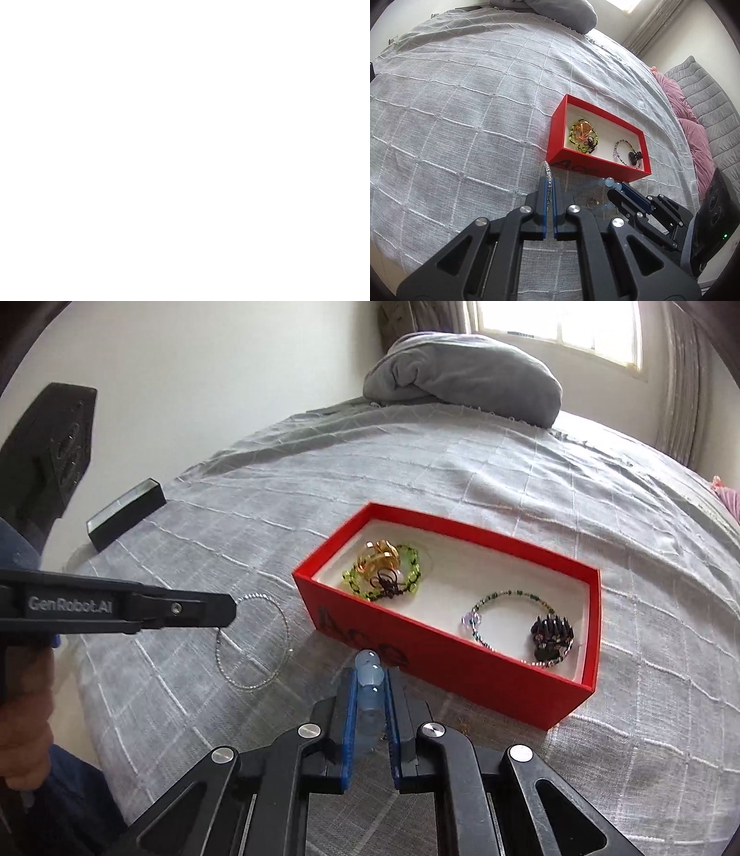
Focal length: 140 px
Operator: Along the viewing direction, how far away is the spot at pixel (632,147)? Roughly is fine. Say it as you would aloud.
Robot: Twenty-three centimetres.
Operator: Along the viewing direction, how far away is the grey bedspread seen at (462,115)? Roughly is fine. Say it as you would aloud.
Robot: Eighteen centimetres.
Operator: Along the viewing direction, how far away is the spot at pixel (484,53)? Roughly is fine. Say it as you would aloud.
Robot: Twenty-six centimetres.
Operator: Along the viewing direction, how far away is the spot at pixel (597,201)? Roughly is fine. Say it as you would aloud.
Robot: Twenty-one centimetres.
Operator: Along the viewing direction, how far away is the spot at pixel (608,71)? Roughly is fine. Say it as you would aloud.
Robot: Forty-three centimetres.
